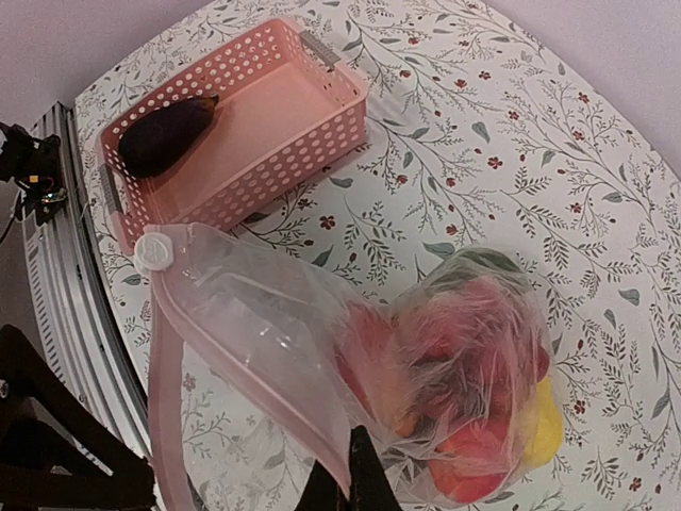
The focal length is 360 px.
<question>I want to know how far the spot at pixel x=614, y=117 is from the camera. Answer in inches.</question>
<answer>14.8 inches</answer>
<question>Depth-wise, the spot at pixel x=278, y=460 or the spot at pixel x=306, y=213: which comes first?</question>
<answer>The spot at pixel x=278, y=460</answer>
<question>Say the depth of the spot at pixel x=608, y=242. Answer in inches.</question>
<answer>12.9 inches</answer>
